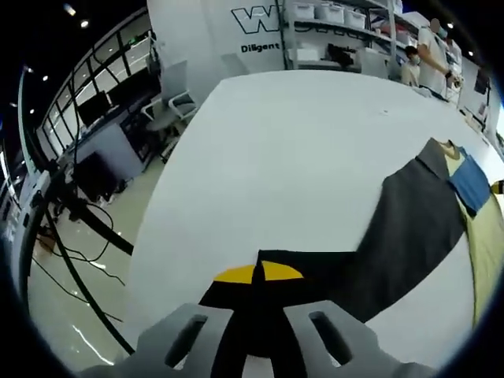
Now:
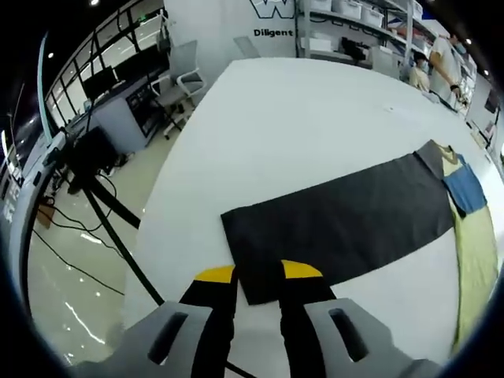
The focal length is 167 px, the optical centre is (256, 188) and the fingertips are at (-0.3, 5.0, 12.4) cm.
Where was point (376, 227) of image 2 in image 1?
[389, 254]
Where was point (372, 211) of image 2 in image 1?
[382, 236]
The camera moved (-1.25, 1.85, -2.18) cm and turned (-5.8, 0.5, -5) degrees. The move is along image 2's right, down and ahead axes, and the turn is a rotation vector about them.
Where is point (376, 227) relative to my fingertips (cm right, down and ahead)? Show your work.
Match in image 1: (389, 254)
Lens distortion: too large to triangulate
Depth by eye ≈ 13.0 cm
Right of the camera ≈ 11.9 cm
Down from the camera ≈ 3.8 cm
Offset = (right, down, depth) - fingertips = (11.9, 3.8, 13.0) - (-0.3, 5.0, 12.4) = (12.2, -1.2, 0.6) cm
Would closing now pinch that exact spot? no
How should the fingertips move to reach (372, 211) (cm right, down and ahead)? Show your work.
Match in image 1: (382, 236)
Lens distortion: too large to triangulate
Depth by eye ≈ 14.1 cm
Right of the camera ≈ 12.0 cm
Down from the camera ≈ 2.3 cm
Offset = (right, down, depth) - fingertips = (12.0, 2.3, 14.1) - (-0.3, 5.0, 12.4) = (12.3, -2.7, 1.7) cm
Would closing now pinch that exact spot? no
